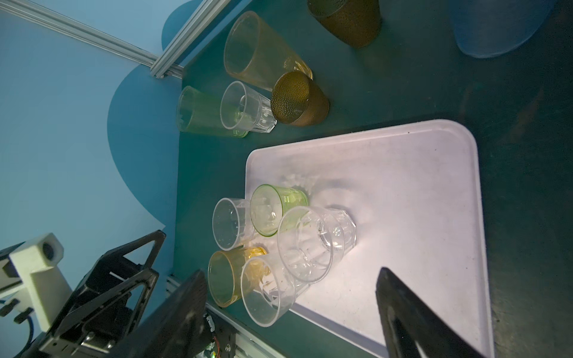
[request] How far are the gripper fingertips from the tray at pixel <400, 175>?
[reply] Roughly 0.223 m.
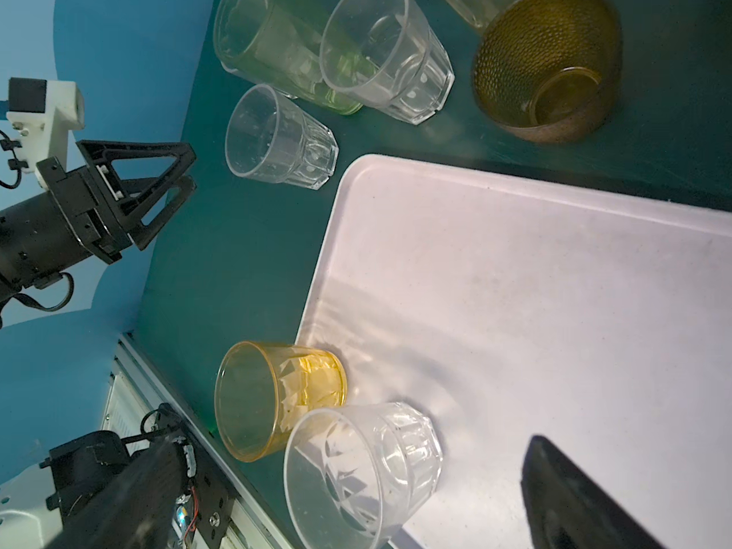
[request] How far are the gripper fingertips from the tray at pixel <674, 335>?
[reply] Roughly 0.217 m.
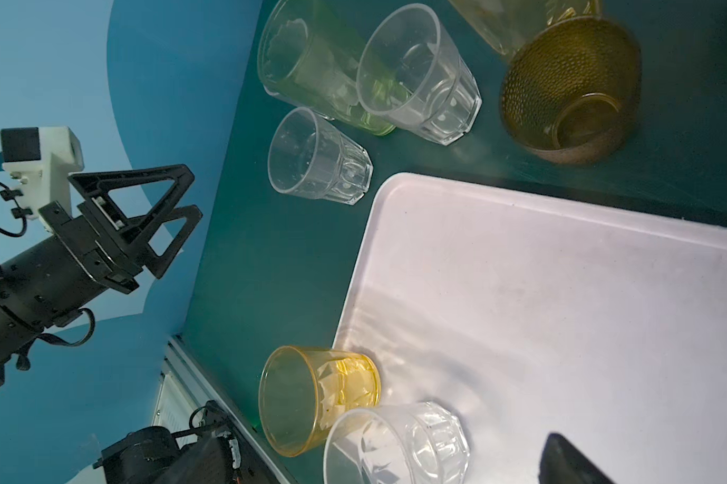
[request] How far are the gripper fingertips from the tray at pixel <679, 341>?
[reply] Roughly 0.218 m.
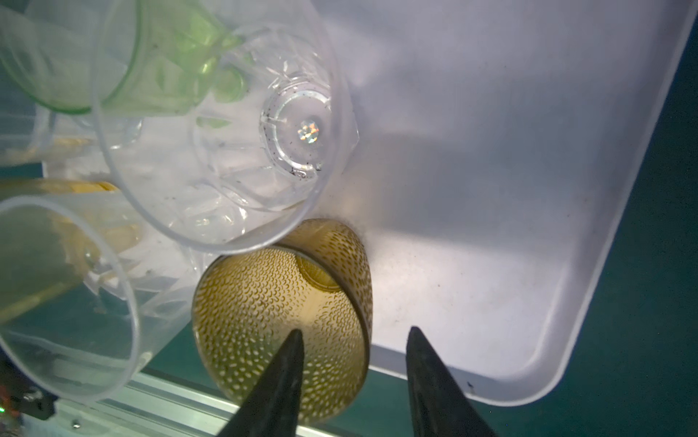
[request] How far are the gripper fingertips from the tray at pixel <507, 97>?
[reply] Roughly 0.143 m.
